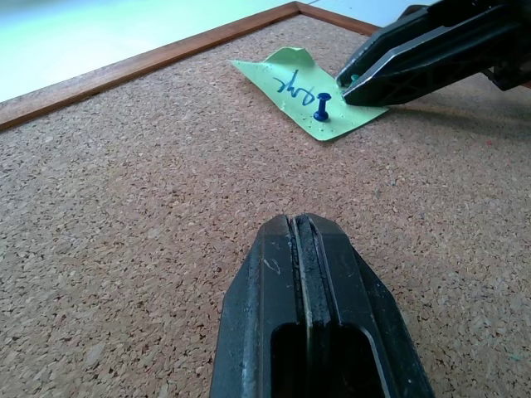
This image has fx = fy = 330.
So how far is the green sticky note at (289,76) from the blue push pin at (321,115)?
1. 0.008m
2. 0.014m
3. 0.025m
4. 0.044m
4
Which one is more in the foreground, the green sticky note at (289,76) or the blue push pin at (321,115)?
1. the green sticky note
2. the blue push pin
2
